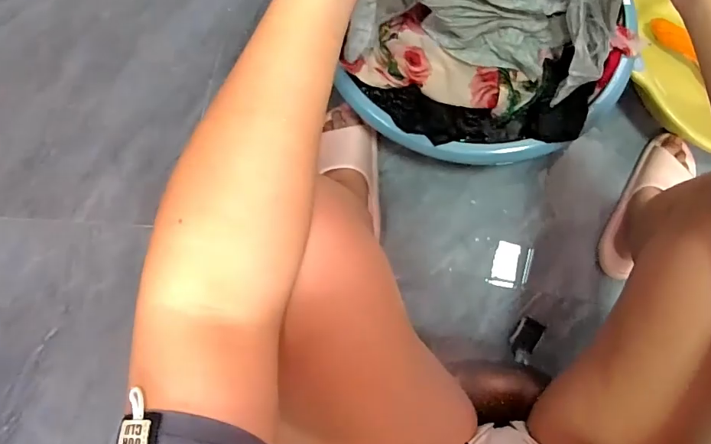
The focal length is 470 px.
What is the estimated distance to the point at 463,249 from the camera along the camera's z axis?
30.70 inches

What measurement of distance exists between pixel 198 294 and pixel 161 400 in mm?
59

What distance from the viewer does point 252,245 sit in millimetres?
249

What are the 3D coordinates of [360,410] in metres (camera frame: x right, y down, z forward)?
(0.002, 0.146, 0.346)

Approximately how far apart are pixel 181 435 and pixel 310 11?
0.843ft

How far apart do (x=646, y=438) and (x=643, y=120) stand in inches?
25.00

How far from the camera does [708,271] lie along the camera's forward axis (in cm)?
25.6

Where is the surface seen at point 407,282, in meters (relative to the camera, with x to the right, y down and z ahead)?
(0.090, 0.106, 0.813)

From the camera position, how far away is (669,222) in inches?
12.90

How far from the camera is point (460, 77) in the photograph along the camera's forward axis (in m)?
0.550

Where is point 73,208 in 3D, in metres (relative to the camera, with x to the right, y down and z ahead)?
(-0.222, -0.011, 0.323)

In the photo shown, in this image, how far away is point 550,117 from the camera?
0.556 m

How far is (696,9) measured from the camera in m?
0.238

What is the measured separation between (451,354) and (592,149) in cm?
42.3

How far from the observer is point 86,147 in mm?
326

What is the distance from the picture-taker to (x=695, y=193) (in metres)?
0.308
